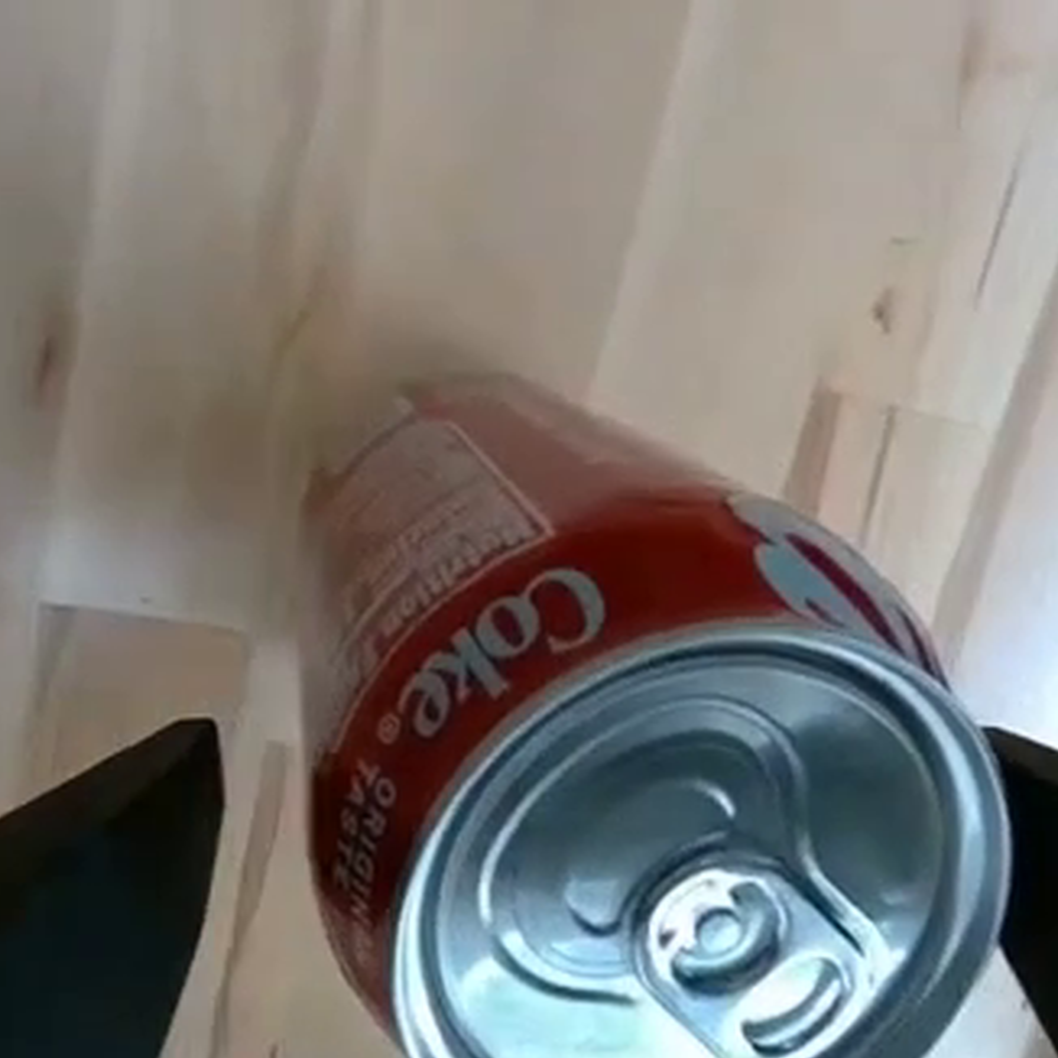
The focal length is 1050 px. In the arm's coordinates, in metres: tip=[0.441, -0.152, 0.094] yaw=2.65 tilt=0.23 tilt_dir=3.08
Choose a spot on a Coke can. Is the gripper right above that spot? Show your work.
Coke can: at (640, 832)
Where the gripper would land: (615, 762)
Gap right in the picture: about -0.005 m, ignoring height (the point only appears right of the landing spot because of the viewpoint)
Gap up in the picture: about 0.005 m, ignoring height (the point only appears below the landing spot because of the viewpoint)
Picture right, in the arm's axes = (cos(yaw), sin(yaw)) = (cos(2.65), sin(2.65)) = (-0.882, 0.472)
Picture up, in the arm's axes = (-sin(yaw), cos(yaw)) = (-0.472, -0.882)
Move = gap right * picture right + gap up * picture up = -0.005 * (-0.882, 0.472) + 0.005 * (-0.472, -0.882) = (0.002, -0.007) m
Goal = tip + move = (0.441, -0.152) + (0.002, -0.007) = (0.443, -0.159) m
Length of the move = sqrt(0.002^2 + (-0.007)^2) = 0.007 m
Lined up (within 0.02 m)? 0.007 < 0.02, so yes
